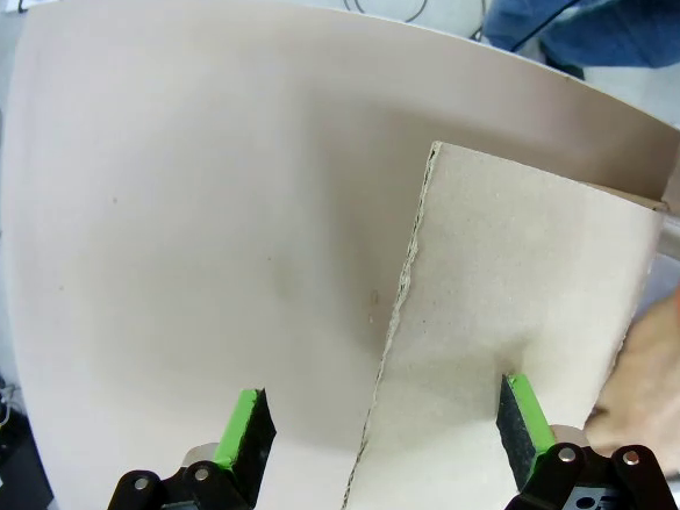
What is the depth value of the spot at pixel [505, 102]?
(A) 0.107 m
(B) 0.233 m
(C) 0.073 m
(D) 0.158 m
(B)
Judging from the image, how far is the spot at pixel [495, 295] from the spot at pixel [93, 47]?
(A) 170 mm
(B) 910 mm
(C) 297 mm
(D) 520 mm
(C)
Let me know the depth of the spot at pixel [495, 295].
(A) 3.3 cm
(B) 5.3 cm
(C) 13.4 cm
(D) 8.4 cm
(C)
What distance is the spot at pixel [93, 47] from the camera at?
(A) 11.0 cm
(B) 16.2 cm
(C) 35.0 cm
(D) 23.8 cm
(D)
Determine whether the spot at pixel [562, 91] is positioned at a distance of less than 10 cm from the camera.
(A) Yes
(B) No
(B)
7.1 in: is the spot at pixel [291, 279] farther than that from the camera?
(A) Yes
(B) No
(A)
